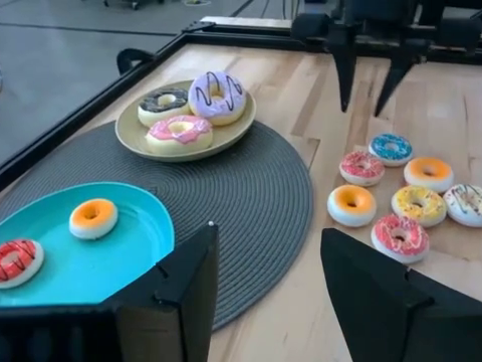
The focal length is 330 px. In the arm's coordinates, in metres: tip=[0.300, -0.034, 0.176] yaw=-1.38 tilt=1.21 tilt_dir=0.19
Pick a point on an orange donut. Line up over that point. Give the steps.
Orange donut: at (92, 217)
Going straight down, the gripper lands: below the picture
Error right in the picture: about -0.172 m
Error up in the picture: about 0.168 m
Picture right, in the arm's axes = (cos(yaw), sin(yaw)) = (cos(-1.38), sin(-1.38)) = (0.190, -0.982)
Picture up, in the arm's axes = (-sin(yaw), cos(yaw)) = (0.982, 0.190)
Move = error right * picture right + error up * picture up = -0.172 * (0.190, -0.982) + 0.168 * (0.982, 0.190) = (0.132, 0.201) m
Goal = tip + move = (0.300, -0.034) + (0.132, 0.201) = (0.432, 0.167) m
Length of the move = sqrt(0.132^2 + 0.201^2) = 0.240 m
Already lined up (within 0.02 m)? 0.240 >= 0.02, so no
